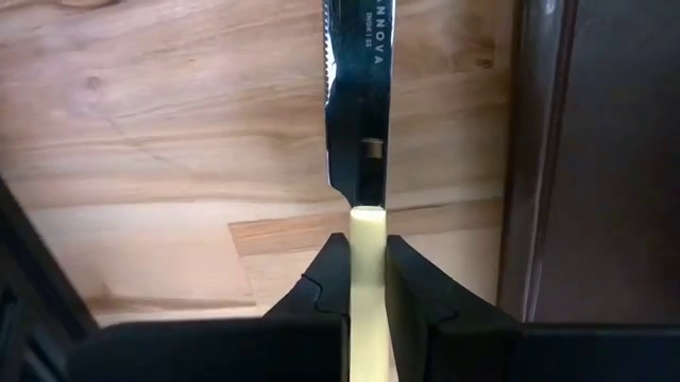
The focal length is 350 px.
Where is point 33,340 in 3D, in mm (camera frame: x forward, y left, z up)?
(138, 125, -59)

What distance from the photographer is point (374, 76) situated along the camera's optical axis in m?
0.078

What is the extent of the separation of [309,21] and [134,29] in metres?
0.052

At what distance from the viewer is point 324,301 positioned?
65mm

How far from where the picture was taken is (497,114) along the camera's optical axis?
105mm

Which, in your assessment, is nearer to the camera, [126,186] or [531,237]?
[531,237]

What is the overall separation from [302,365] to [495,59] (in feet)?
0.317

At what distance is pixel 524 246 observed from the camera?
0.106 m

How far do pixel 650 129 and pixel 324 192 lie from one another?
0.334ft

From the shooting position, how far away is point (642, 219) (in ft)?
0.379

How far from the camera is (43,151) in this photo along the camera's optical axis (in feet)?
0.401

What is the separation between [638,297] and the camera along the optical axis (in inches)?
5.16

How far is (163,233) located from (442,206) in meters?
0.108

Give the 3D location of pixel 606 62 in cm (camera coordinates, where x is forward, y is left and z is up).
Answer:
(9.3, -7.2, 3.6)

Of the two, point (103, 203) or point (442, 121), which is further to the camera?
point (103, 203)

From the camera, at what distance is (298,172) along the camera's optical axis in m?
0.118

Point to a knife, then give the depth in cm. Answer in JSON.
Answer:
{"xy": [358, 101], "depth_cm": 8.0}

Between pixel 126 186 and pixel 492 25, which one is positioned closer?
pixel 492 25
